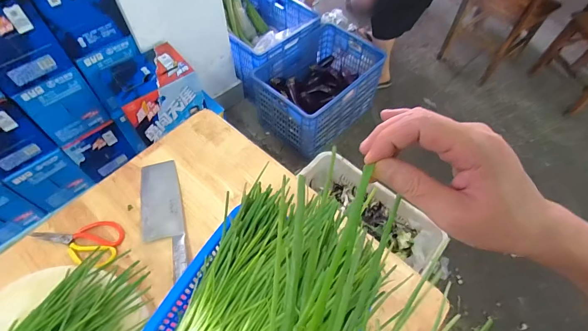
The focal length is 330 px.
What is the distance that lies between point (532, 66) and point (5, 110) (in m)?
2.670

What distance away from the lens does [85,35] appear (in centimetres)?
113.4

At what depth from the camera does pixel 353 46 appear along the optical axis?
5.828 ft

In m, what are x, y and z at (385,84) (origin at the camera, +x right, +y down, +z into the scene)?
(0.567, -0.500, 2.014)

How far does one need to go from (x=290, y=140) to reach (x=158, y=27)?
2.542ft

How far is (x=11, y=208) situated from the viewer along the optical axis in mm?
1318

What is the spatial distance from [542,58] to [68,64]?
2489 millimetres

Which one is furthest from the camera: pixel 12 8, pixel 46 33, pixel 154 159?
pixel 46 33

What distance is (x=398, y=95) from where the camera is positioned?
2211mm

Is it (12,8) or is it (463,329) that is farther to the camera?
(463,329)

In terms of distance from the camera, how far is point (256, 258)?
556 mm

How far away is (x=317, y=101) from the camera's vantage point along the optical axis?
1859mm

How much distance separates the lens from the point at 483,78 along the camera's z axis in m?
2.016

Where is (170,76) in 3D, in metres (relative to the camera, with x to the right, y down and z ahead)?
(-0.463, -0.333, 1.222)

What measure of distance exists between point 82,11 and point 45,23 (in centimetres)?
11.7

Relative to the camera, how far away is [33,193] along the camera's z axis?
1340 millimetres

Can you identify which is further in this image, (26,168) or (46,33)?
(26,168)

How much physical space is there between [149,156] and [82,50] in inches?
24.76

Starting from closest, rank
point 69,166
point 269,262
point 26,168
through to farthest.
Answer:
point 269,262 < point 26,168 < point 69,166

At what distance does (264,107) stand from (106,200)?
3.386ft

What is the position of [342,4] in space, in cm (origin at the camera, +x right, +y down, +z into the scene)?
(38.1, -125.3, 253.8)

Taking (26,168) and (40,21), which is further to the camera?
(26,168)

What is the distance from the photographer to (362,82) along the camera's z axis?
1.618 meters
